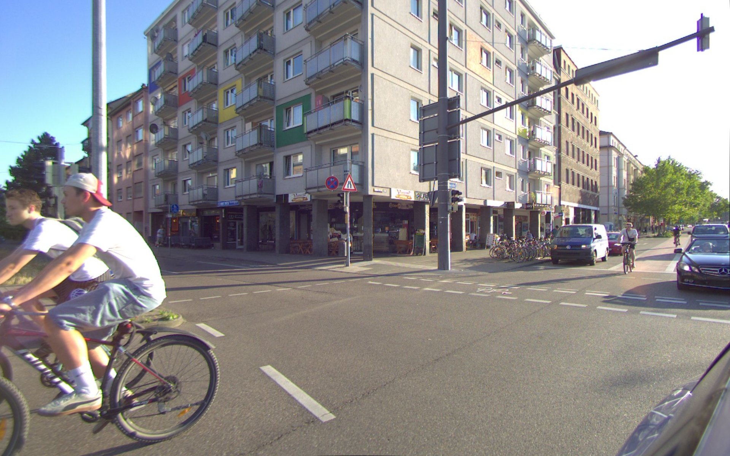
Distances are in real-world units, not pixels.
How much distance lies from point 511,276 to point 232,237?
22.2 meters

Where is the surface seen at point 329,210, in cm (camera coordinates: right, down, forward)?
(-196, -82, 2427)

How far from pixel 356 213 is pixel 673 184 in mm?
60613

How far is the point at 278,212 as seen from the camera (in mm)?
23046

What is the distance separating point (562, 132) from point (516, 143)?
45.1 feet

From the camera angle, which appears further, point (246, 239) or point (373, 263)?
point (246, 239)

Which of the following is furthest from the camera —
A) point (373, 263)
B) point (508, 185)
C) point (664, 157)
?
point (664, 157)

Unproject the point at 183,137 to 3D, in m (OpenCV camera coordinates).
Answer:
(-15.22, -7.13, 32.43)

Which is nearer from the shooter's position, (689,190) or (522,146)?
(522,146)

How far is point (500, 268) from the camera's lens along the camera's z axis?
1545 cm

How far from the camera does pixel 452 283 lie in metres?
11.1

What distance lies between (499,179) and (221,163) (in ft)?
68.3

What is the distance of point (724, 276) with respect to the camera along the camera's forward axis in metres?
8.90

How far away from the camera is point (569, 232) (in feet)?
65.1

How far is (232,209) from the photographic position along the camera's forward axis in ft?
95.1

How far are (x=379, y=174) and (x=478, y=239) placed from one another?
1408 cm

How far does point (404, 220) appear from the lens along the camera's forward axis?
82.3 feet

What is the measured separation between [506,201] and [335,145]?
53.0ft

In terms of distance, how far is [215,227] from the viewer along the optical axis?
31667 mm

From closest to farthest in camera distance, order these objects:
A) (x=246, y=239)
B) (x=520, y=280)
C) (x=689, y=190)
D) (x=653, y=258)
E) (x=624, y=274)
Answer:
(x=520, y=280), (x=624, y=274), (x=653, y=258), (x=246, y=239), (x=689, y=190)

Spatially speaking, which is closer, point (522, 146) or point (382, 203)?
point (382, 203)

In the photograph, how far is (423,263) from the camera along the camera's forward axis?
16741 millimetres

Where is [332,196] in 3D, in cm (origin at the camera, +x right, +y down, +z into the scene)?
(-144, -137, 1983)
